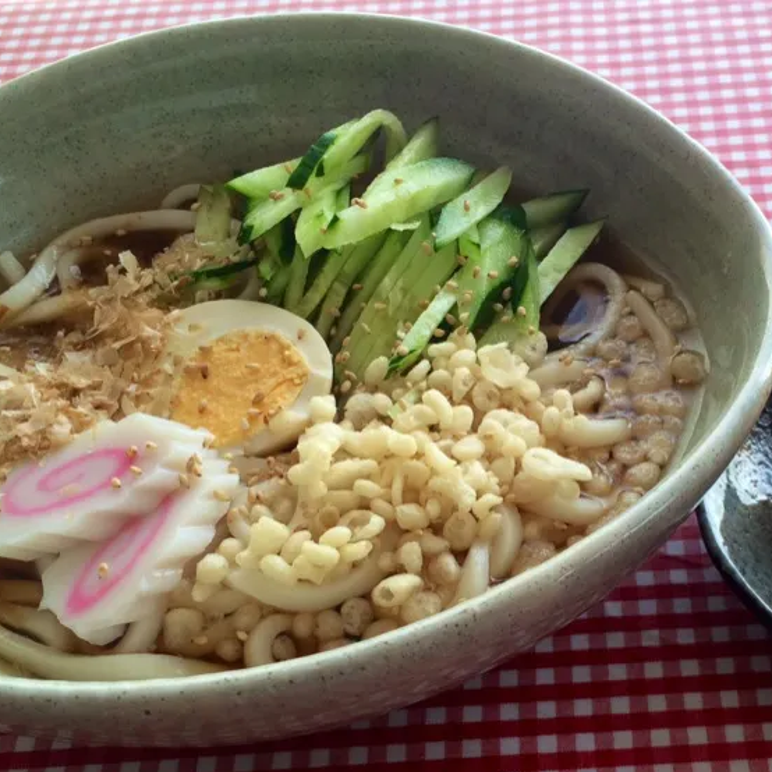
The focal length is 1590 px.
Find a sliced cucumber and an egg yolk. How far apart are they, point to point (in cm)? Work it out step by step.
Sliced cucumber: pixel (399, 198), depth ≈ 38.0 cm
Egg yolk: pixel (238, 383), depth ≈ 37.4 cm
Difference in the image plane ≈ 5.8 cm
Depth difference = 38.0 - 37.4 = 0.6 cm
Distance = √(difference in the image plane² + depth difference²) = √(5.8² + 0.6²) = 5.8 cm
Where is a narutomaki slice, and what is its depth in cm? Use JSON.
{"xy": [78, 488], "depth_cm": 34.1}
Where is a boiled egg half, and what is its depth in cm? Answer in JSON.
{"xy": [247, 374], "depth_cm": 37.4}
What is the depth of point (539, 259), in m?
0.391
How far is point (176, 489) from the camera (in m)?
0.340
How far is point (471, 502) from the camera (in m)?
0.327
